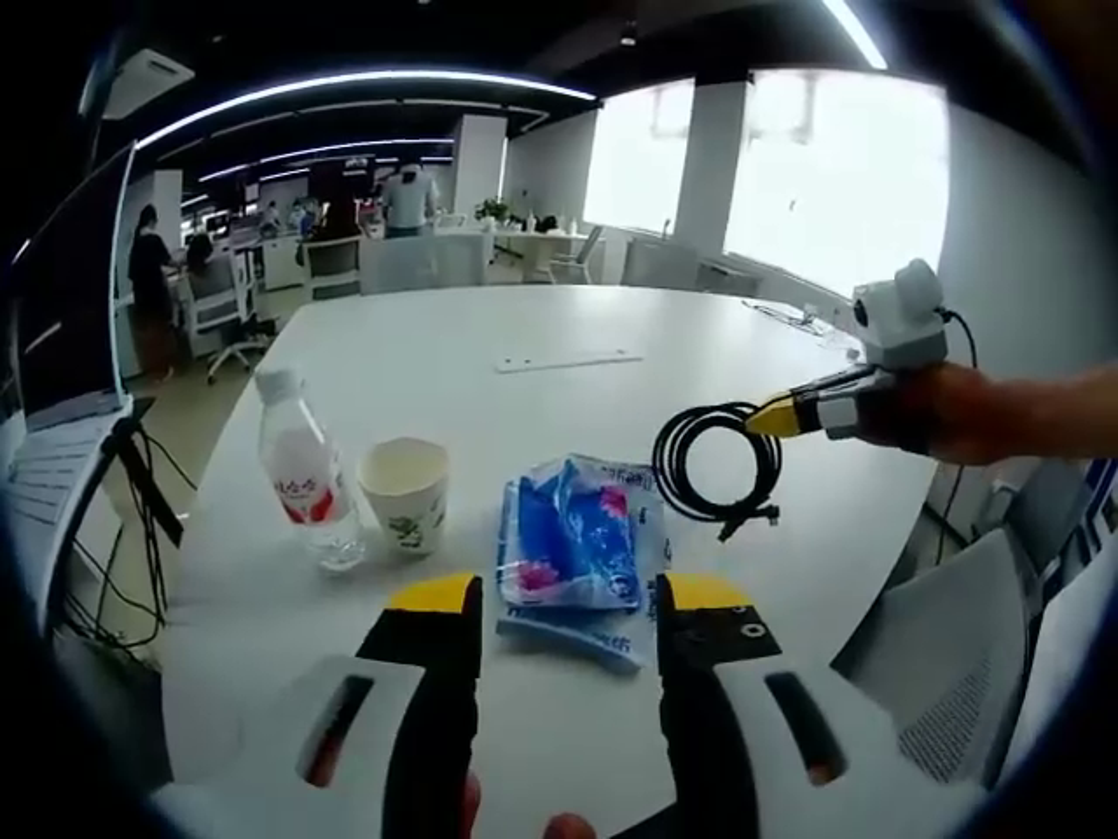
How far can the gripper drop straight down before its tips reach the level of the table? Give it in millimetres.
The tips are 149 mm up.
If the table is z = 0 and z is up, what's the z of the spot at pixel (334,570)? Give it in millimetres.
Its height is 0 mm.
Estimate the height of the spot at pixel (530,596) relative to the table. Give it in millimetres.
It's 25 mm up.
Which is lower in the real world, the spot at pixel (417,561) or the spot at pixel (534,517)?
It's the spot at pixel (417,561).
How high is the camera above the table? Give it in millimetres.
The camera is at 258 mm.
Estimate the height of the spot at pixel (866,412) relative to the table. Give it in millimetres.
It's 180 mm up.
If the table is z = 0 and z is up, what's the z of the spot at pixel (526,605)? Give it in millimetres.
It's 21 mm up.
